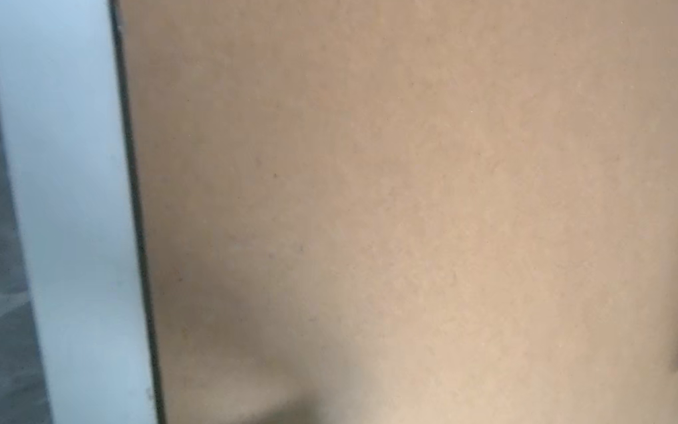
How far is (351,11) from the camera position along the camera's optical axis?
0.105m

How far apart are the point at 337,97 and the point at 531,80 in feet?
0.201

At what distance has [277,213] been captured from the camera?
3.97 inches

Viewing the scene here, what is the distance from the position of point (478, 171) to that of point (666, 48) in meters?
0.094

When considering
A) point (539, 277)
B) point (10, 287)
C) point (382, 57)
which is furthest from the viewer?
point (539, 277)

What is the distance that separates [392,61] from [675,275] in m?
0.168

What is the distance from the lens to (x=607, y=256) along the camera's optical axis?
16.4cm

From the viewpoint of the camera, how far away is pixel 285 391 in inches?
4.39

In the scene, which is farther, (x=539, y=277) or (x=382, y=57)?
(x=539, y=277)

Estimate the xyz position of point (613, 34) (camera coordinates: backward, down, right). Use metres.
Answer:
(-0.149, -0.049, 0.083)

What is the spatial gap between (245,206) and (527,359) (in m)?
0.107

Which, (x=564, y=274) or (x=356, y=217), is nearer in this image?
(x=356, y=217)

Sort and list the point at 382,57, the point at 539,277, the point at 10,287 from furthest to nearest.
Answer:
the point at 539,277
the point at 382,57
the point at 10,287

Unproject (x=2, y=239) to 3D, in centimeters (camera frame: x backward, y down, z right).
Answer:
(-8.9, 0.6, -7.0)

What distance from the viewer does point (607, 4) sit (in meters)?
0.145

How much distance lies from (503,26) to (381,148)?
0.153 feet

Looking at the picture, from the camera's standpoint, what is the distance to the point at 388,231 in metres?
0.116

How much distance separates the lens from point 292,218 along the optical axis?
10.3 cm

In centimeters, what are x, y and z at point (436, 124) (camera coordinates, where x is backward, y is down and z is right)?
(-12.0, -2.0, 2.4)

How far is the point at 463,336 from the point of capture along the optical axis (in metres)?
0.131

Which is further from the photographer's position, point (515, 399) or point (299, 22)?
point (515, 399)

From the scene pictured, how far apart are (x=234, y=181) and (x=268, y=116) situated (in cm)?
1.5

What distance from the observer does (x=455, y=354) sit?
0.428 feet
